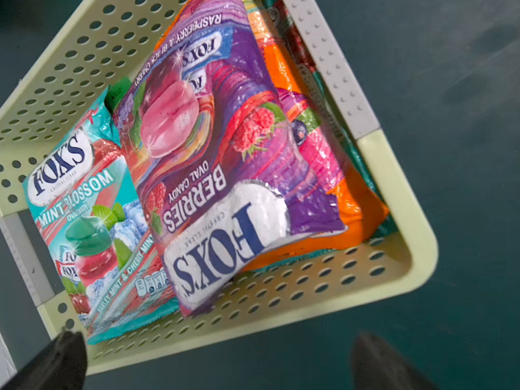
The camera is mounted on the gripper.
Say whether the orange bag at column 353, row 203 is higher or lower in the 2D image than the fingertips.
higher
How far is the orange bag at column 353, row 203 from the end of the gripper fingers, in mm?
110 millimetres
